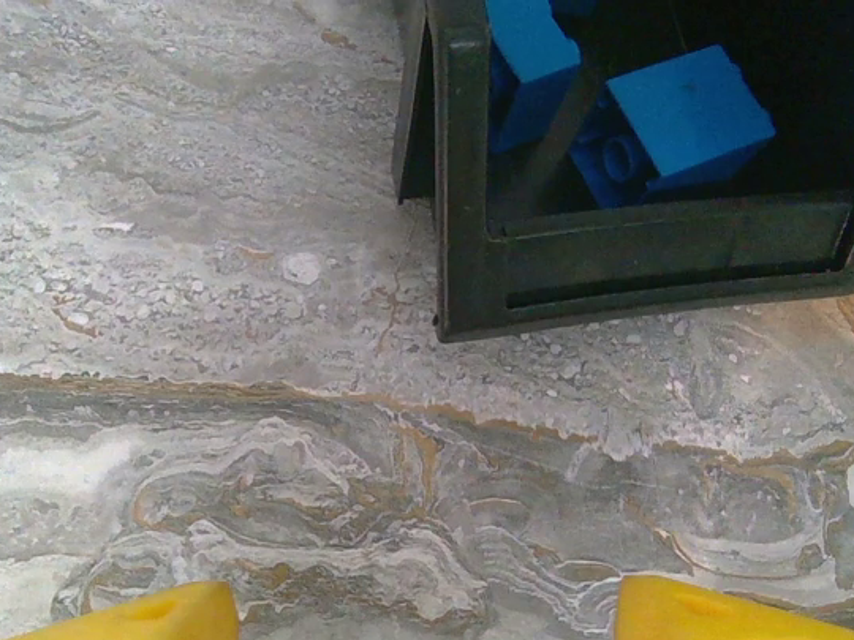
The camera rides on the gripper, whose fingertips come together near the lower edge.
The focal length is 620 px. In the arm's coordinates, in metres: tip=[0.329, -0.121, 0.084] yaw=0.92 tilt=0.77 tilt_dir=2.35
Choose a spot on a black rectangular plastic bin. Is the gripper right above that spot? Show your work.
Black rectangular plastic bin: pixel (812, 220)
Going straight down, the gripper lands at: (387, 600)
Offset right in the picture: about 0.100 m
Offset up in the picture: about 0.089 m
Picture right, in the arm's axes = (cos(yaw), sin(yaw)) = (cos(0.92), sin(0.92)) = (0.606, 0.796)
Picture up, in the arm's axes = (-sin(yaw), cos(yaw)) = (-0.796, 0.606)
Move = offset right * picture right + offset up * picture up = 0.100 * (0.606, 0.796) + 0.089 * (-0.796, 0.606) = (-0.010, 0.134) m
New position = tip + move = (0.329, -0.121) + (-0.010, 0.134) = (0.319, 0.013) m
Length of the move = sqrt((-0.010)^2 + 0.134^2) = 0.134 m
Lined up (within 0.02 m)? 0.134 >= 0.02, so no
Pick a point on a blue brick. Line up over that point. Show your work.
Blue brick: pixel (676, 125)
Going straight down, the gripper lands at: (387, 600)
Offset right in the picture: about 0.073 m
Offset up in the picture: about 0.121 m
Picture right, in the arm's axes = (cos(yaw), sin(yaw)) = (cos(0.92), sin(0.92)) = (0.606, 0.796)
Picture up, in the arm's axes = (-sin(yaw), cos(yaw)) = (-0.796, 0.606)
Move = offset right * picture right + offset up * picture up = 0.073 * (0.606, 0.796) + 0.121 * (-0.796, 0.606) = (-0.052, 0.131) m
New position = tip + move = (0.329, -0.121) + (-0.052, 0.131) = (0.277, 0.010) m
Length of the move = sqrt((-0.052)^2 + 0.131^2) = 0.141 m
Lined up already (within 0.02 m)? 0.141 >= 0.02, so no
